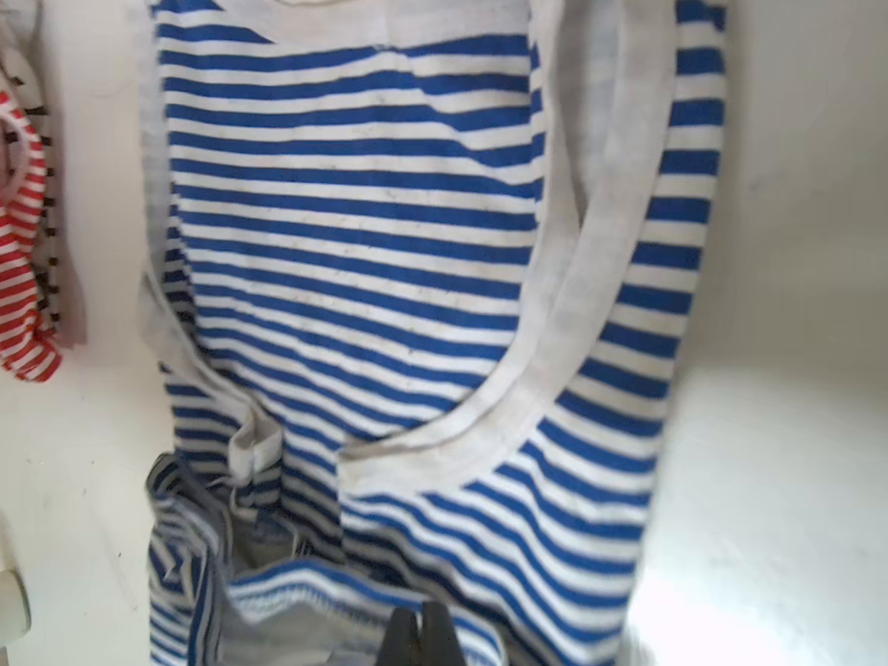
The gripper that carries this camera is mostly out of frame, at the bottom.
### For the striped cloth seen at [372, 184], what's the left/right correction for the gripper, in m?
Left 0.01 m.

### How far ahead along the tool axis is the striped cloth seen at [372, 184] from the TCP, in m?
0.10 m.

